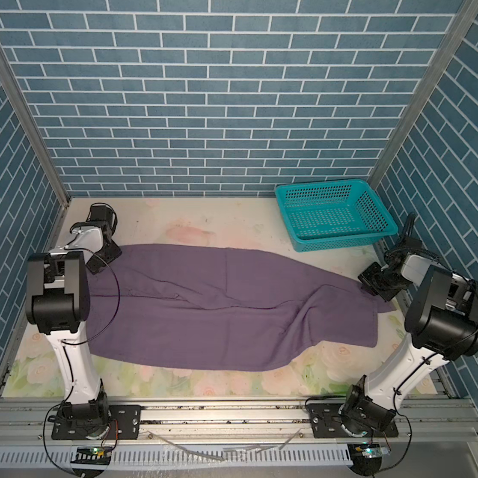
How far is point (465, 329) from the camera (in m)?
0.50
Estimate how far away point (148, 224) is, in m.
1.15
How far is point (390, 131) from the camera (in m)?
1.06
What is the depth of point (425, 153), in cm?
94.0
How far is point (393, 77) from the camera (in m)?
0.91
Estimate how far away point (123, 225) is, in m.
1.14
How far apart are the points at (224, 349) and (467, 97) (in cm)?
89.9
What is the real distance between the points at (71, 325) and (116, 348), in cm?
35.6
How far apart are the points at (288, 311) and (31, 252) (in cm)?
84.8
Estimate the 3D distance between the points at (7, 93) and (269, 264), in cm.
94.5
